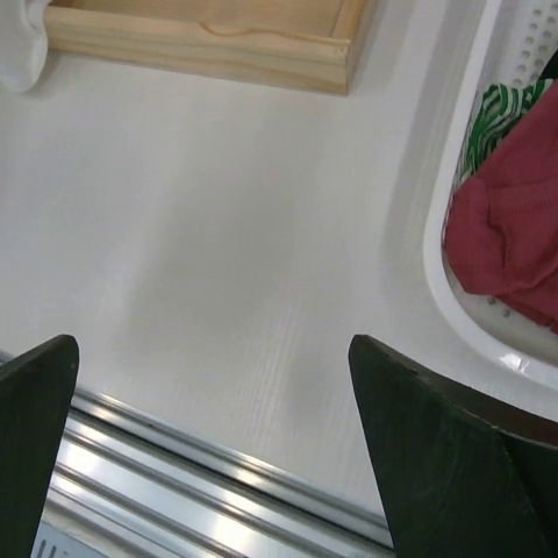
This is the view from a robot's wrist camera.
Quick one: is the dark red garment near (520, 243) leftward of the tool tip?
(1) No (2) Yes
1
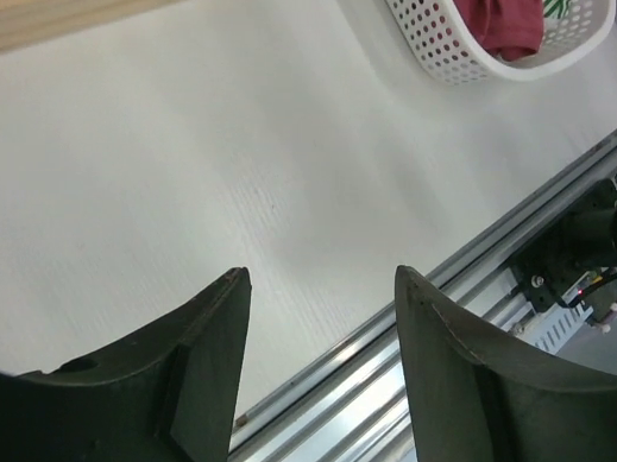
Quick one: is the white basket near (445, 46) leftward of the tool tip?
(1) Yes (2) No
2
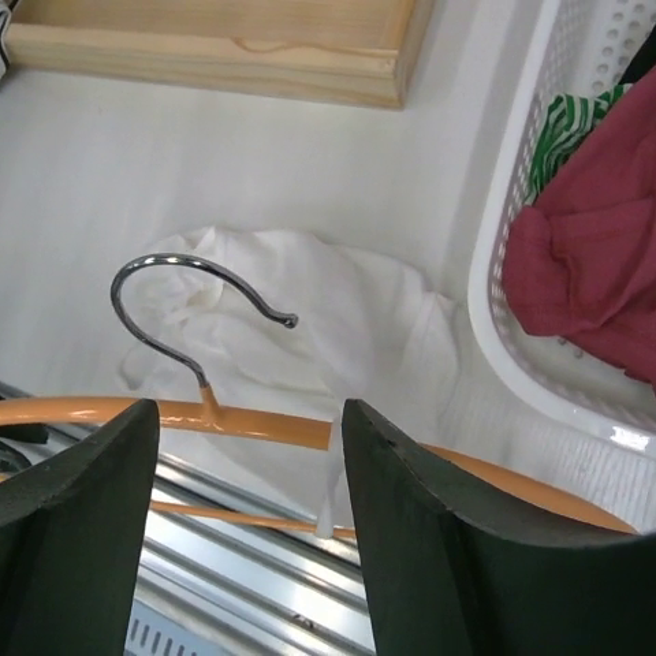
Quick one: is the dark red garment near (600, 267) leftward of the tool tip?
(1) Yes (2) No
2
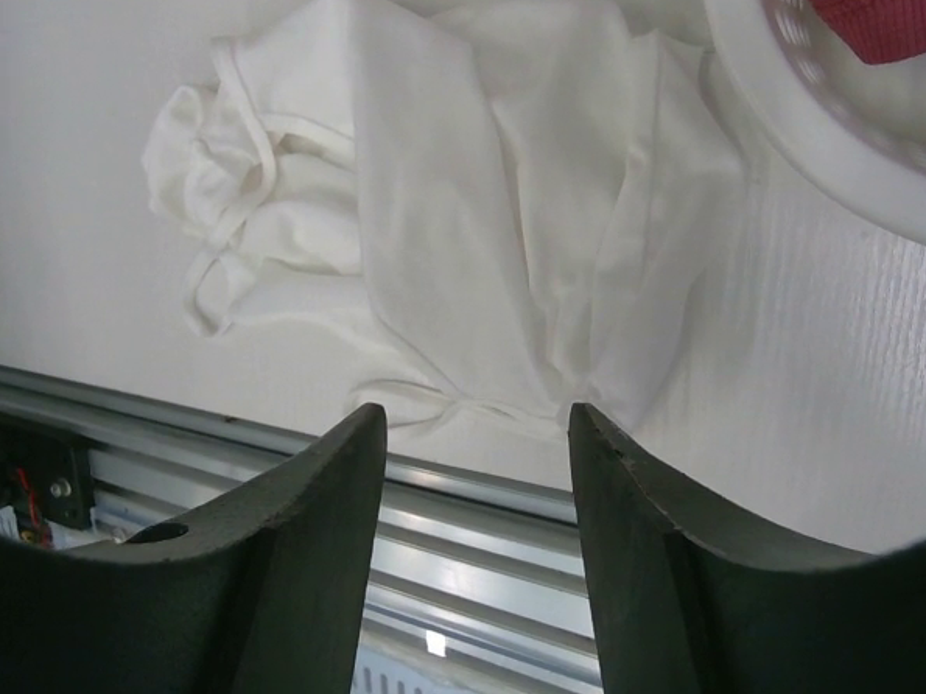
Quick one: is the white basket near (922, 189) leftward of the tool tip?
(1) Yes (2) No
2
